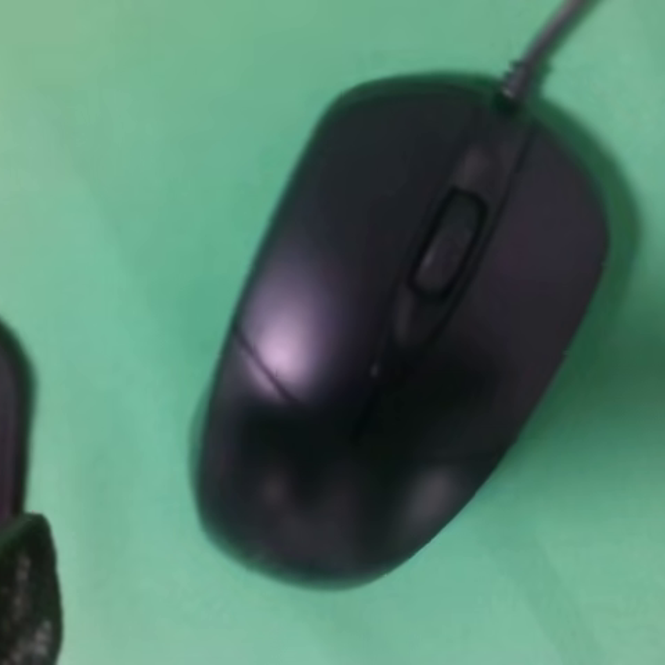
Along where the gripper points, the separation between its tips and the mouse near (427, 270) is 3.9cm.
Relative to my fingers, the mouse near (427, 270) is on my right.
